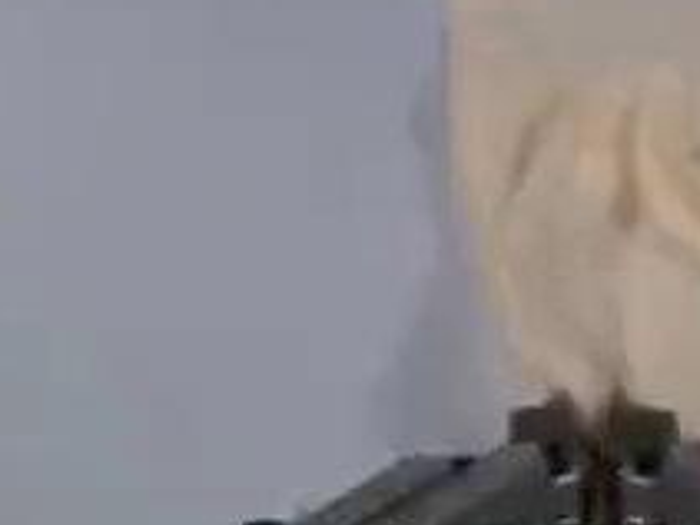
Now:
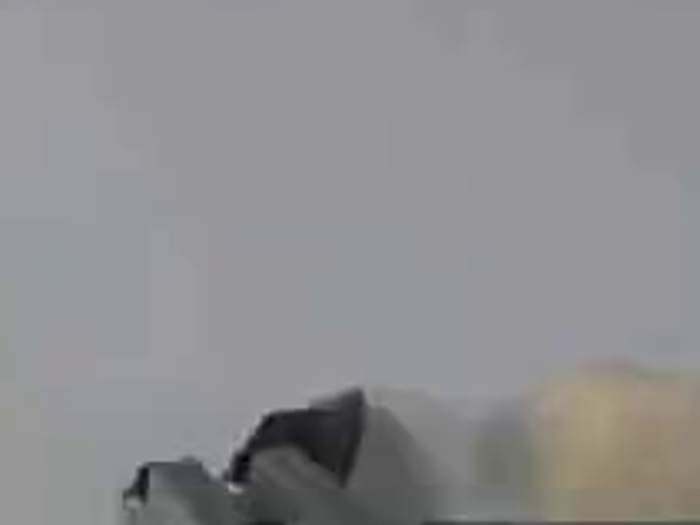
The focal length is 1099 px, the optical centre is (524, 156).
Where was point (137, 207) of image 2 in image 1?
out of view
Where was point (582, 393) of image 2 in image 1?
[439, 75]
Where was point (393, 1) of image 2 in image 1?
out of view
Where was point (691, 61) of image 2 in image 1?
out of view
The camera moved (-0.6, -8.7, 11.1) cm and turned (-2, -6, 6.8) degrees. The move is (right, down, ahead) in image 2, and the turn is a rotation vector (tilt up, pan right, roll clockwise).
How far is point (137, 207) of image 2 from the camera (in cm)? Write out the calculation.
Same point in image 1: out of view, so can't triangulate
Estimated depth ≈ 28.6 cm
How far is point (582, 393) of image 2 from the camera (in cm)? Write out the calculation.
Same point in image 1: (439, 75)
Lens distortion: small
Corrected for the turn = (439, 75) rotated by (2, 6, -6.8) degrees = (543, 41)
Disparity in y = 41 - 393 = -352 px
Pixels from centre = 41 - 156 = -115 px
Depth = (focal length · move down - pixels from centre · move ahead) / disparity = (1099 · (-8.7) - (-115) · 11.1) / (-352) = (-9561.3 - (-1276.5)) / (-352) = -8284.8 / (-352) = 23.5 cm
